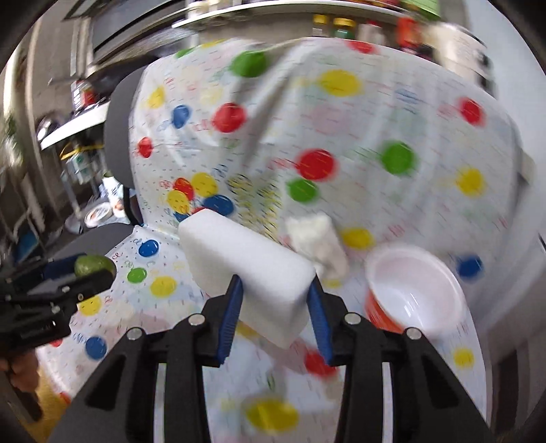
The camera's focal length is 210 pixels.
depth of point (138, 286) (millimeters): 266
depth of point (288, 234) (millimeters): 308
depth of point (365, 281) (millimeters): 292
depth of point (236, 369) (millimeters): 180
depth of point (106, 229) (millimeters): 377
